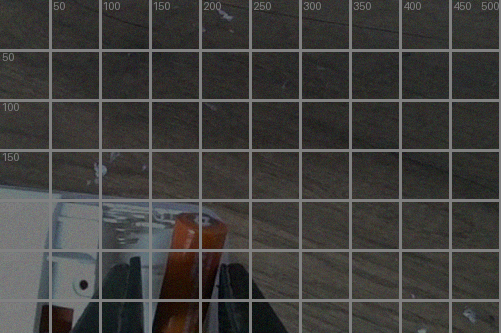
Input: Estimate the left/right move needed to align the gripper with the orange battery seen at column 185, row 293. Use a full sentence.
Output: The side offset from the fingertips to the orange battery seen at column 185, row 293 works out to 0.3 cm to the left.
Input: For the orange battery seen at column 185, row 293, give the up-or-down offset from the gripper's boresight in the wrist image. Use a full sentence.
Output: Seen from the wrist camera, the orange battery seen at column 185, row 293 sits off the gripper axis vertically, at 0.6 cm up.
